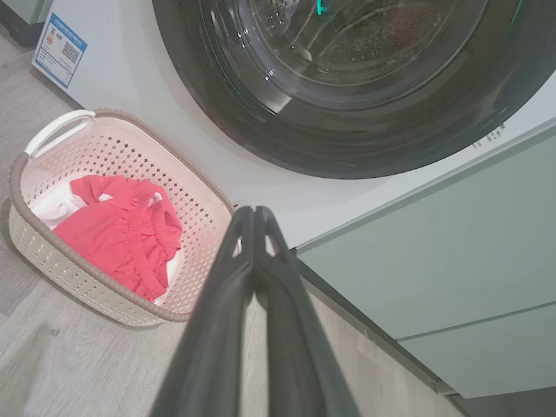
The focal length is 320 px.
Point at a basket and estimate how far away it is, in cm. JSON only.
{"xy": [111, 146], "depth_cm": 52.1}
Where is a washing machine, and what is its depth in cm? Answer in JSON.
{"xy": [338, 75], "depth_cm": 47.9}
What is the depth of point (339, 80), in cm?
48.1
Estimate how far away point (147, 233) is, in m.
0.484
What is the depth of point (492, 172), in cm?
49.7
